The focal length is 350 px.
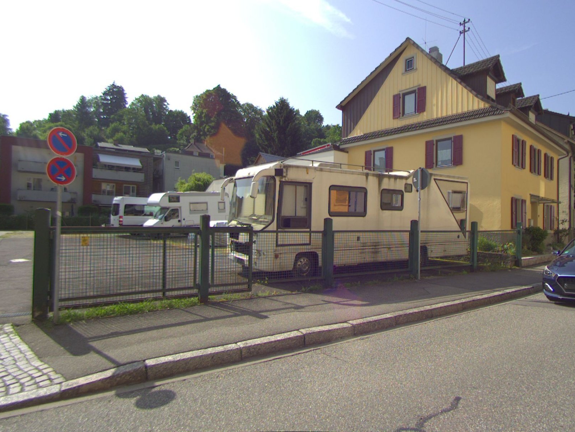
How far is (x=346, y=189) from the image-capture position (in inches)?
395

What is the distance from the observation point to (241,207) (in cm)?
1053

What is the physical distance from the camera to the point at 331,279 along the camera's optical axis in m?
8.26

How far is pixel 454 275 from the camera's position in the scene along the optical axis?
9833 mm

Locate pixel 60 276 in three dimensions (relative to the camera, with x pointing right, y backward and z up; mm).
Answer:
(-5636, -8997, -1452)

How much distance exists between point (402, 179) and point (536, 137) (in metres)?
11.6

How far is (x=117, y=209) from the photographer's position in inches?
934

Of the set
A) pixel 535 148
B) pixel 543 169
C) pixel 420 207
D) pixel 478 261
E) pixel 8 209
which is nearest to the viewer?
pixel 420 207

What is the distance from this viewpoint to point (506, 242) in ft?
48.2

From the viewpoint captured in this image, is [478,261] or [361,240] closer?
[361,240]

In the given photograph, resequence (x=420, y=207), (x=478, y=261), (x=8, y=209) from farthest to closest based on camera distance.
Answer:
1. (x=8, y=209)
2. (x=478, y=261)
3. (x=420, y=207)

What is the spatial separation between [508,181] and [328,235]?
11.5 meters

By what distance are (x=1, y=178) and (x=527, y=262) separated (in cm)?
4746

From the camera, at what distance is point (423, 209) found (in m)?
11.7

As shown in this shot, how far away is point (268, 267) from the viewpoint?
28.6 feet

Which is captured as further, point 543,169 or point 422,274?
point 543,169

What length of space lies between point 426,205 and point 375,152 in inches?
318

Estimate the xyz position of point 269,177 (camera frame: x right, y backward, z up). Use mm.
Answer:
(-430, -8751, 903)

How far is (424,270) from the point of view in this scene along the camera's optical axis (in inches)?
433

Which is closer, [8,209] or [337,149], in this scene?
[337,149]

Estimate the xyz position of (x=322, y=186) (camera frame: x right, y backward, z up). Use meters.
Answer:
(0.96, -9.48, 0.76)

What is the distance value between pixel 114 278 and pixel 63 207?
132 feet

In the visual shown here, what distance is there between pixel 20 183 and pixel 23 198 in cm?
256
